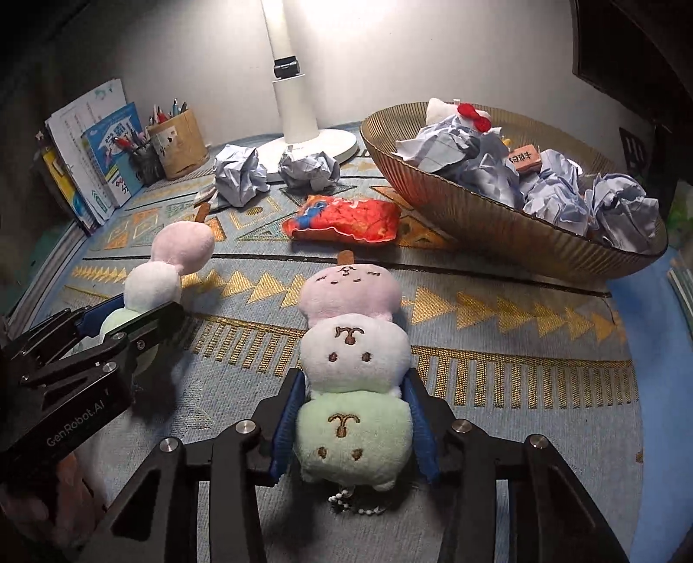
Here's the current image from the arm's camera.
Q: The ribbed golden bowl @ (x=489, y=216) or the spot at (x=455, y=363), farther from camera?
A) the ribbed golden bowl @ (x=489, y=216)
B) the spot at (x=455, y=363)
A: B
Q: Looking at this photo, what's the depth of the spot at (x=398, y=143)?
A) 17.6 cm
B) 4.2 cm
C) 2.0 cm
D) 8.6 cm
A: A
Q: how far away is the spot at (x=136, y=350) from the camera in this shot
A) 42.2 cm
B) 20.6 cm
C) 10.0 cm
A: C
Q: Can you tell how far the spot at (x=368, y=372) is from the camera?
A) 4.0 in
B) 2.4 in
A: A
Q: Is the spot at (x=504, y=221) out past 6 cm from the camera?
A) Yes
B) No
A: A
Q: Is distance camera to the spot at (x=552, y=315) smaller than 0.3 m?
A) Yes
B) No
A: A
